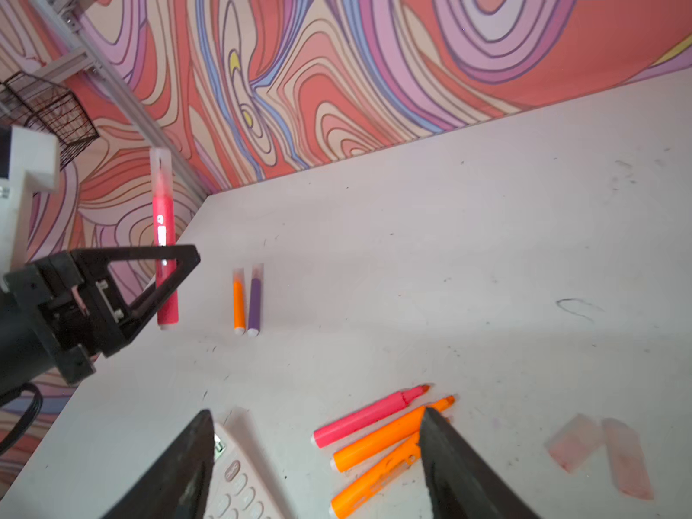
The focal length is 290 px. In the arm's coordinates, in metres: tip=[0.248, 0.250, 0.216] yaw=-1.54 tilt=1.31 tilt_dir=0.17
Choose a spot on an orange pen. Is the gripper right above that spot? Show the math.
Orange pen: pixel (405, 426)
Going straight down, the gripper lands at: (428, 514)
Error right in the image ≈ -0.001 m
Error up in the image ≈ 0.055 m
Image right, in the arm's axes = (cos(yaw), sin(yaw)) = (cos(-1.54), sin(-1.54)) = (0.031, -1.000)
Image up, in the arm's axes = (-sin(yaw), cos(yaw)) = (1.000, 0.031)
Move = error right × image right + error up × image up = -0.001 × (0.031, -1.000) + 0.055 × (1.000, 0.031) = (0.055, 0.003) m
Target = tip + move = (0.248, 0.250) + (0.055, 0.003) = (0.303, 0.253) m
Distance to move = √(0.055² + 0.003²) = 0.055 m
Lined up (within 0.02 m)? 0.055 ≥ 0.02, so no
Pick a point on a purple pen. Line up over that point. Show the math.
Purple pen: pixel (255, 303)
Going straight down, the gripper lands at: (428, 514)
Error right in the image ≈ -0.187 m
Error up in the image ≈ 0.245 m
Image right, in the arm's axes = (cos(yaw), sin(yaw)) = (cos(-1.54), sin(-1.54)) = (0.031, -1.000)
Image up, in the arm's axes = (-sin(yaw), cos(yaw)) = (1.000, 0.031)
Move = error right × image right + error up × image up = -0.187 × (0.031, -1.000) + 0.245 × (1.000, 0.031) = (0.239, 0.195) m
Target = tip + move = (0.248, 0.250) + (0.239, 0.195) = (0.487, 0.445) m
Distance to move = √(0.239² + 0.195²) = 0.308 m
Lined up before the move (within 0.02 m)? 0.308 ≥ 0.02, so no
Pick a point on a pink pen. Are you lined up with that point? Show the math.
Pink pen: pixel (387, 406)
Going straight down, the gripper lands at: (428, 514)
Error right in the image ≈ -0.014 m
Error up in the image ≈ 0.072 m
Image right, in the arm's axes = (cos(yaw), sin(yaw)) = (cos(-1.54), sin(-1.54)) = (0.031, -1.000)
Image up, in the arm's axes = (-sin(yaw), cos(yaw)) = (1.000, 0.031)
Move = error right × image right + error up × image up = -0.014 × (0.031, -1.000) + 0.072 × (1.000, 0.031) = (0.072, 0.016) m
Target = tip + move = (0.248, 0.250) + (0.072, 0.016) = (0.320, 0.266) m
Distance to move = √(0.072² + 0.016²) = 0.074 m
Lined up (within 0.02 m)? 0.074 ≥ 0.02, so no
